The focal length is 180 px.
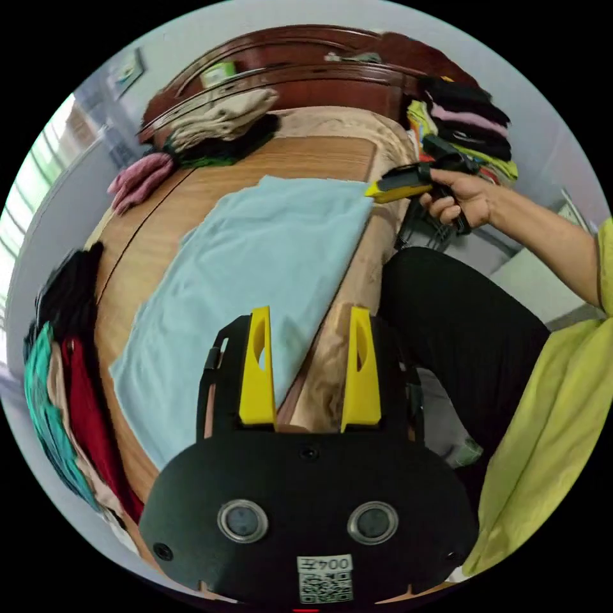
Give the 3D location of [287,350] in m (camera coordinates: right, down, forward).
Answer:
(-0.030, 0.056, 0.257)

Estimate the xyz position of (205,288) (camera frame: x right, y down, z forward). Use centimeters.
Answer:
(-19.0, -4.4, 30.2)

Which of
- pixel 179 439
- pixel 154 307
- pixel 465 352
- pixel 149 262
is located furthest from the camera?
pixel 149 262

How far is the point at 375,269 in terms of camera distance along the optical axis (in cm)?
31.3

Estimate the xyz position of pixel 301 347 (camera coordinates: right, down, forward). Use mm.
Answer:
(-10, 50, 256)

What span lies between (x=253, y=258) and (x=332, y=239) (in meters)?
0.145

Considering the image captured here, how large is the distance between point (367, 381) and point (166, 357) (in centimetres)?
35.2

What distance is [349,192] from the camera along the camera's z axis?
0.320 m

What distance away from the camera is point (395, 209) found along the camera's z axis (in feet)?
1.332

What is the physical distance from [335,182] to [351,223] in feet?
0.438

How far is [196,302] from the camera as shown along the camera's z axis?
11.64 inches

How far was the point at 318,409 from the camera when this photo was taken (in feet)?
0.779

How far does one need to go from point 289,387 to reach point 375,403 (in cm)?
19.5

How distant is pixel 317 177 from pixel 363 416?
20.35 inches

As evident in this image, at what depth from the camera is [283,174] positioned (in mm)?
422

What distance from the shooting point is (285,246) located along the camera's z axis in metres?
0.313

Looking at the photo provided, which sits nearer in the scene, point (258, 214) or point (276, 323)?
point (276, 323)

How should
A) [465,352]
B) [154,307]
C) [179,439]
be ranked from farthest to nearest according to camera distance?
[154,307] > [179,439] > [465,352]

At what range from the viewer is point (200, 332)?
282mm

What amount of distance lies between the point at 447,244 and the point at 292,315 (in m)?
1.175

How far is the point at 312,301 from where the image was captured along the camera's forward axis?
0.282 meters

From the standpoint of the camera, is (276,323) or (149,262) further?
(149,262)

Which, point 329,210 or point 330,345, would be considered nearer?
point 330,345
